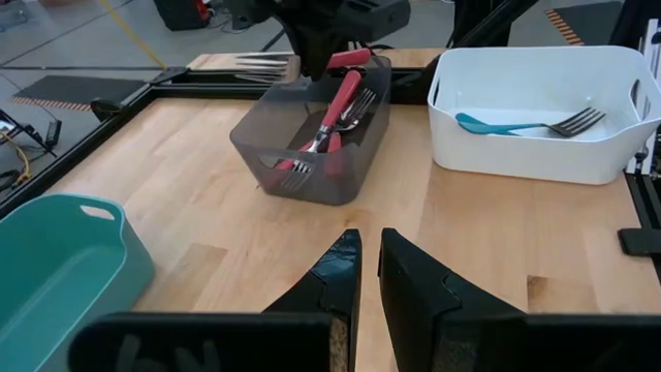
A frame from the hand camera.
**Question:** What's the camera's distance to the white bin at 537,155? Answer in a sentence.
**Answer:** The white bin at 537,155 is at a depth of 32 cm.

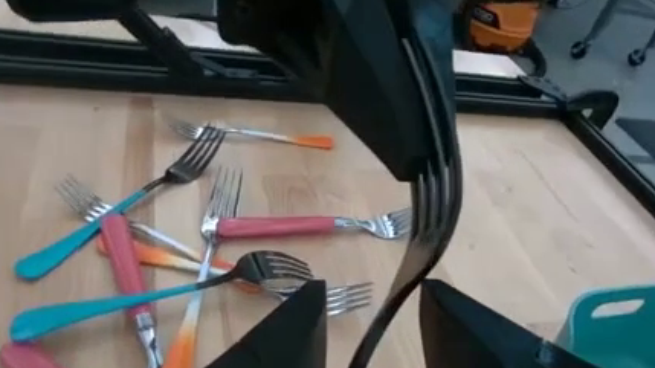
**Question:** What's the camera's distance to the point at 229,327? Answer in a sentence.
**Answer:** The point at 229,327 is at a depth of 32 cm.

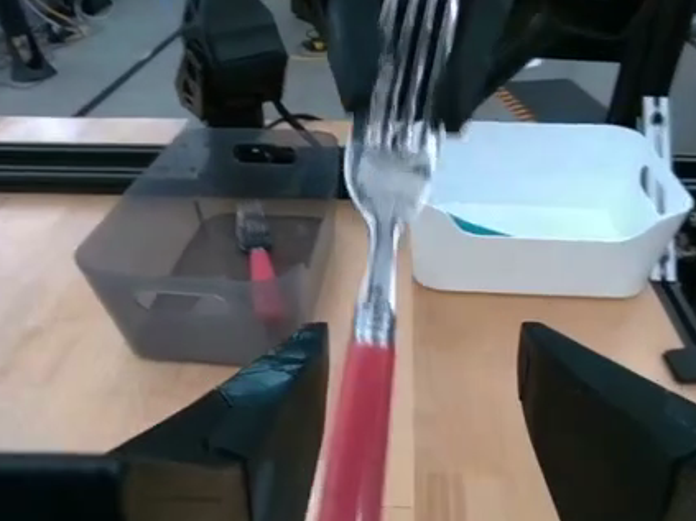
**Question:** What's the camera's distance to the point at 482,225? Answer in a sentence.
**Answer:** The point at 482,225 is at a depth of 47 cm.

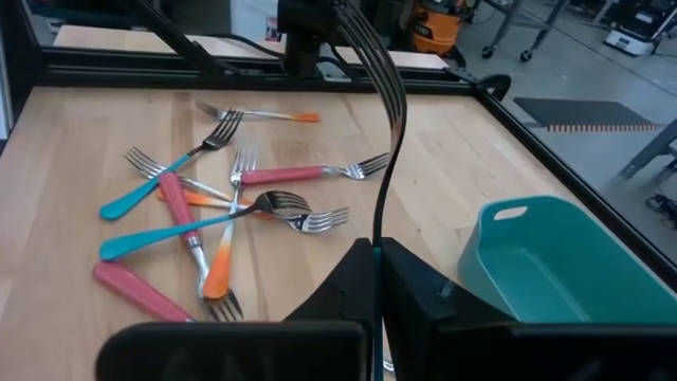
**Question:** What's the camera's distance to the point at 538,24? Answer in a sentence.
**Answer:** The point at 538,24 is at a depth of 332 cm.

